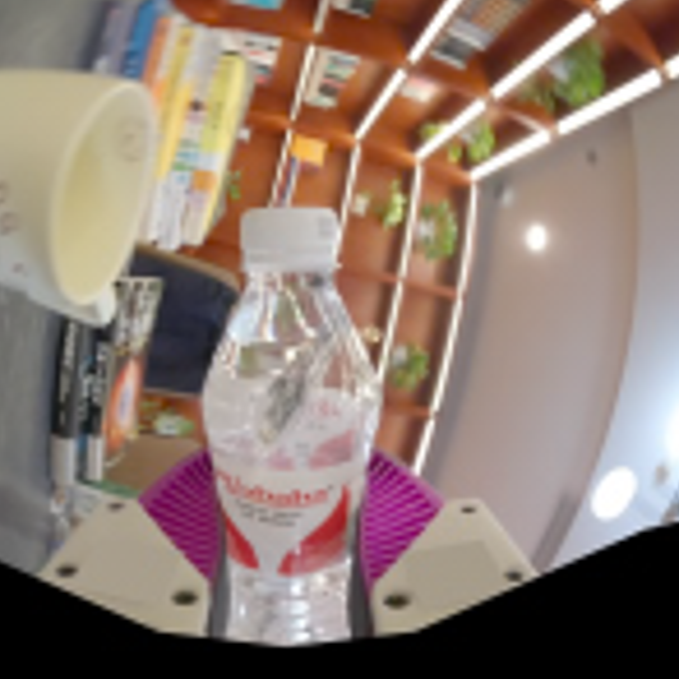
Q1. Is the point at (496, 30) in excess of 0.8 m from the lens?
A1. yep

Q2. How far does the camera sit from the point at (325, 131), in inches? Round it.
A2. 88 in

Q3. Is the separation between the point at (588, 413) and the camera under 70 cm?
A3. nope

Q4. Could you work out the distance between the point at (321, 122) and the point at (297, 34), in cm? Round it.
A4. 96 cm

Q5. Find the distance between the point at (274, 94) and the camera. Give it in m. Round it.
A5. 2.17 m

